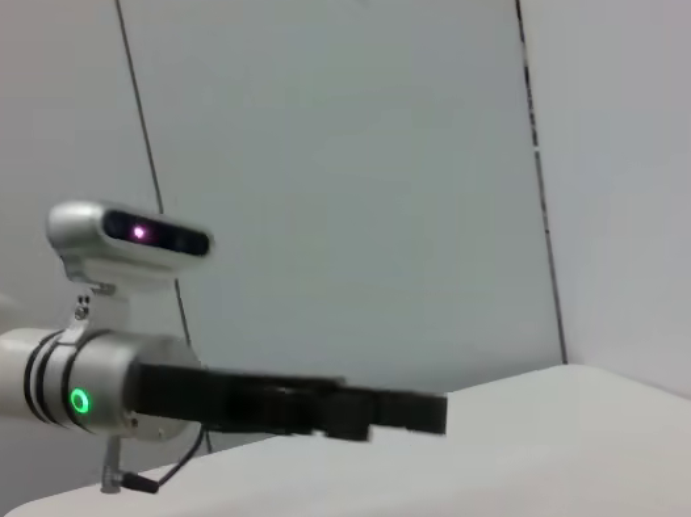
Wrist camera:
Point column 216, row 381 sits 42.1 centimetres from the camera.
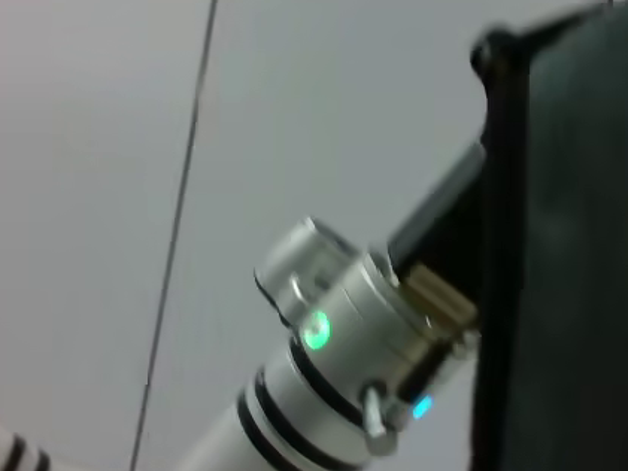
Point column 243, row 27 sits 85.9 centimetres from the camera.
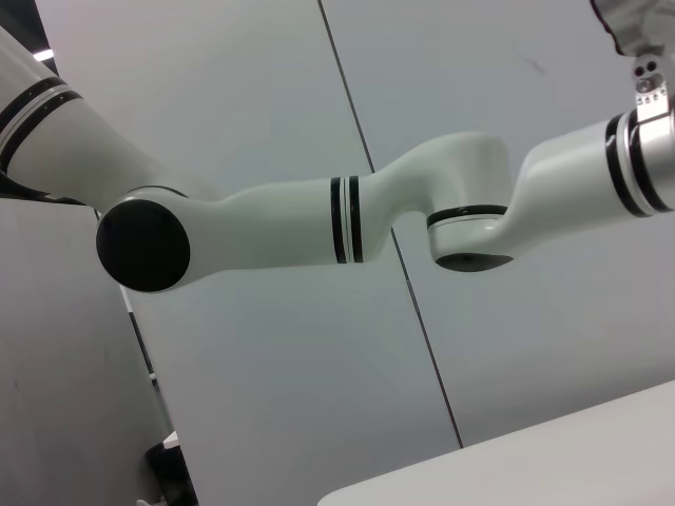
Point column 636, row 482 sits 53.9 centimetres from the camera.
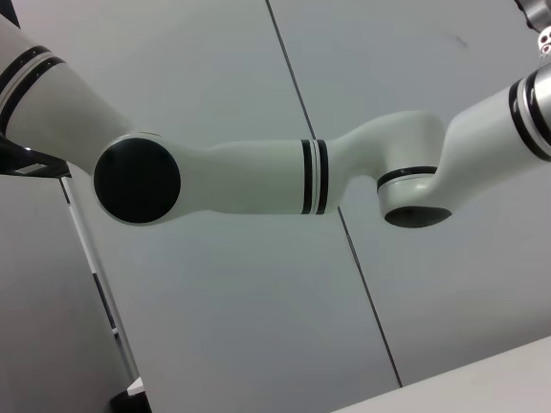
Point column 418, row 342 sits 83.6 centimetres from the camera.
